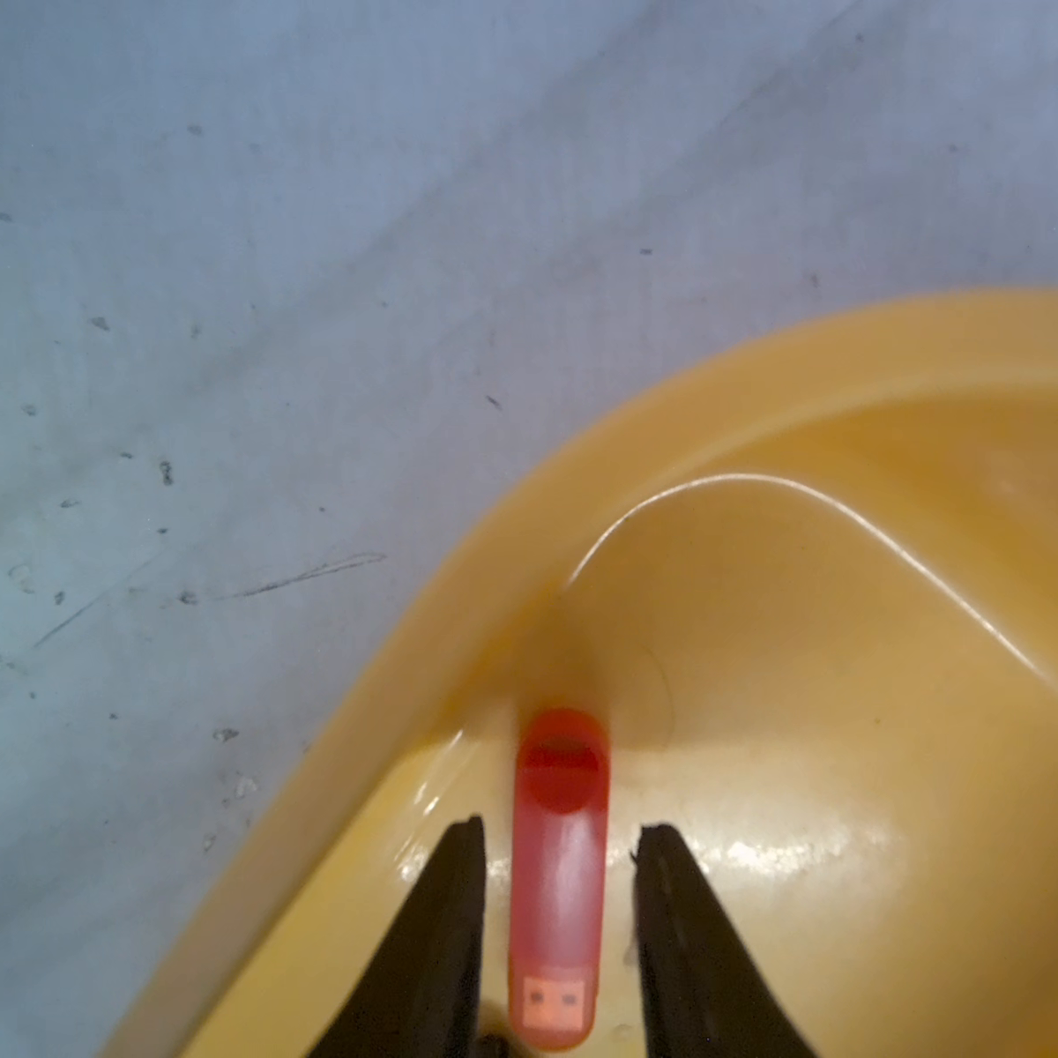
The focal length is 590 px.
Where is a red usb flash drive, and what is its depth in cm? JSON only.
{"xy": [561, 755], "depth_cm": 10.1}
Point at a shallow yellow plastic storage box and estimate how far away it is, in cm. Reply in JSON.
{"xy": [972, 589], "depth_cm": 10.3}
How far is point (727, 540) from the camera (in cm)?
10.3
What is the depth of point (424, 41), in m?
0.093
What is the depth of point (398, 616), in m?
0.110
